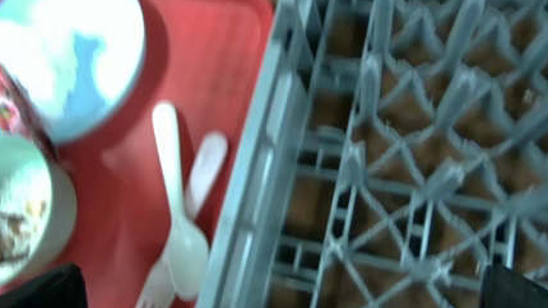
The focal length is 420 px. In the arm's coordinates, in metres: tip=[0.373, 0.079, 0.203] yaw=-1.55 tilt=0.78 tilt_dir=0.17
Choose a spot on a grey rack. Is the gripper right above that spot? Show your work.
Grey rack: pixel (491, 95)
Going straight down, the gripper lands at: (327, 280)
Gap right in the image ≈ 0.120 m
Gap up in the image ≈ 0.123 m
Image right, in the arm's axes = (cos(yaw), sin(yaw)) = (cos(-1.55), sin(-1.55)) = (0.021, -1.000)
Image up, in the arm's axes = (-sin(yaw), cos(yaw)) = (1.000, 0.021)
Move = gap right × image right + gap up × image up = 0.120 × (0.021, -1.000) + 0.123 × (1.000, 0.021) = (0.126, -0.117) m
Goal = tip + move = (0.373, 0.079) + (0.126, -0.117) = (0.499, -0.038) m
Distance to move = √(0.126² + (-0.117)²) = 0.172 m
Lined up (within 0.02 m)? 0.172 ≥ 0.02, so no
